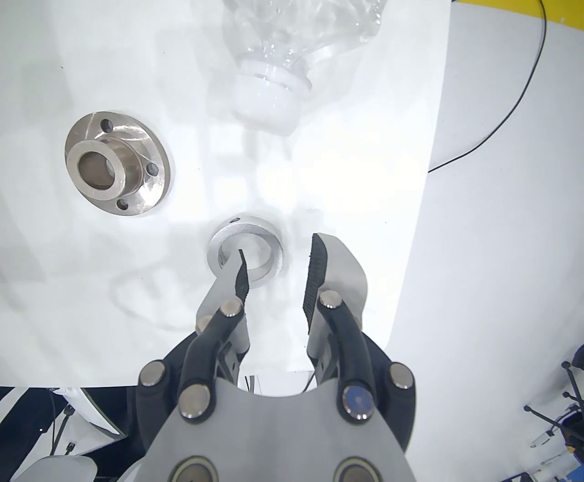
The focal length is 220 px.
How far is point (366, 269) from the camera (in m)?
0.180
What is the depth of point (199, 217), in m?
0.150
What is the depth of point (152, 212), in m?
0.146
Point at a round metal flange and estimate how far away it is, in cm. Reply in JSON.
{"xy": [116, 163], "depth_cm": 11.3}
